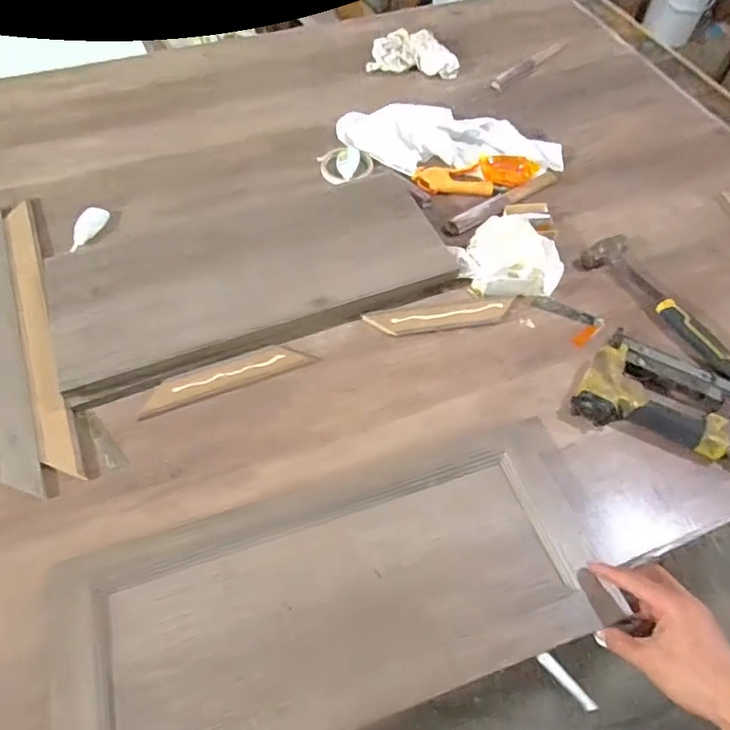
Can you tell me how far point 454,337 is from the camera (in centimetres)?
73.0

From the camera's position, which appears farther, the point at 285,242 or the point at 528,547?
the point at 285,242

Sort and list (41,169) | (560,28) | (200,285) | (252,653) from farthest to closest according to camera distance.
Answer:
(560,28)
(41,169)
(200,285)
(252,653)

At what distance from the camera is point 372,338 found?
72.1cm

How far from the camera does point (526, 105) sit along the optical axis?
3.315 ft

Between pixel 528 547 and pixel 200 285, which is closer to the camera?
pixel 528 547

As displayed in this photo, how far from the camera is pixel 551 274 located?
2.571 feet

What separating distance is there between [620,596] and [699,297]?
1.502 feet

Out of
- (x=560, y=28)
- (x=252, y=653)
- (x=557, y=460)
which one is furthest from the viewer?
(x=560, y=28)

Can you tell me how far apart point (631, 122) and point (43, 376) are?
1.05 meters

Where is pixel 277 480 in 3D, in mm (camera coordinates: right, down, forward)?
(-104, 138, 630)

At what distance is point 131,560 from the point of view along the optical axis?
0.56 meters

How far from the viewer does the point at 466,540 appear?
0.57 meters

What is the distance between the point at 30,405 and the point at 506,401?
1.995ft

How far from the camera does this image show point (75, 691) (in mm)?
500

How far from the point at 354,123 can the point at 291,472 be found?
2.083ft

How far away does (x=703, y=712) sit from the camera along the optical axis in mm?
425

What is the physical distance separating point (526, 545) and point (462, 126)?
0.73m

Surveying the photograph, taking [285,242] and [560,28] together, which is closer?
[285,242]

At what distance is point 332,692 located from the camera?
497mm

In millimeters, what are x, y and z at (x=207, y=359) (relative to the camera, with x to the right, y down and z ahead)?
(-208, -7, 696)

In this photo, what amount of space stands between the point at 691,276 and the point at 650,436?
0.28 m

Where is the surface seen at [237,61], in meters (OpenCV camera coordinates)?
(-0.248, -0.590, 1.026)
